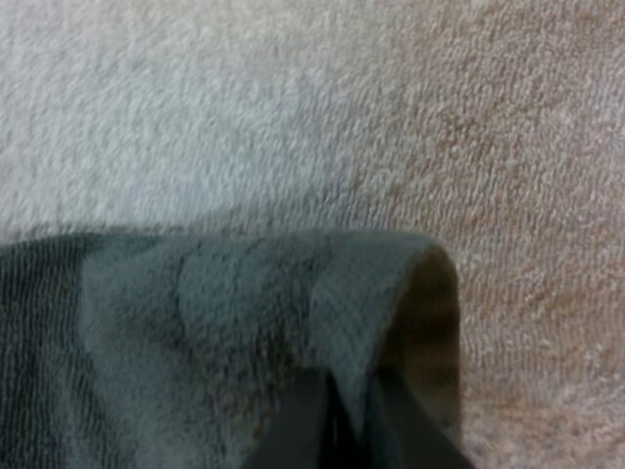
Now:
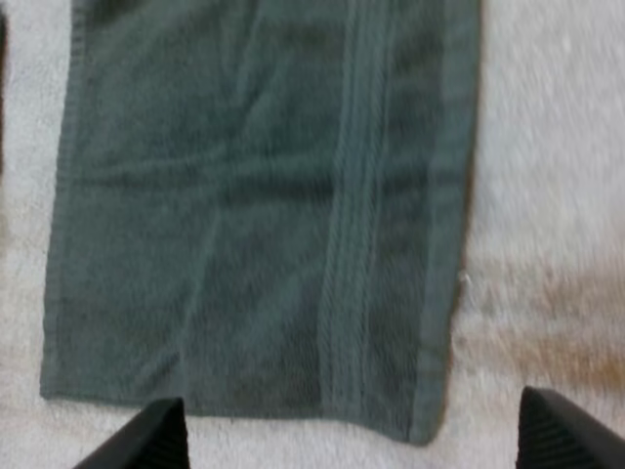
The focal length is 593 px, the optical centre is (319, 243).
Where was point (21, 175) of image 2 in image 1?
out of view
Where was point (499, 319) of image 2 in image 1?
out of view
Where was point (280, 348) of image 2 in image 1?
out of view
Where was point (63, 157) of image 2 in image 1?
out of view
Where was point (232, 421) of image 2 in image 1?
out of view
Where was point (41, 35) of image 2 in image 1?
out of view
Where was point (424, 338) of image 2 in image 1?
out of view
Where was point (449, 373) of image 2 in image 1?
out of view
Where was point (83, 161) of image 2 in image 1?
out of view
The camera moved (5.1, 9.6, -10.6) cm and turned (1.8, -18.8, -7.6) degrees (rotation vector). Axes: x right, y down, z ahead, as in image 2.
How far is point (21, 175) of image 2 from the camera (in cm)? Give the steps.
Same point in image 1: out of view, so can't triangulate
Estimated depth ~ 43.9 cm
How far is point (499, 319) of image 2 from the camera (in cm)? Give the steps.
Same point in image 1: out of view, so can't triangulate
Estimated depth ~ 29.1 cm
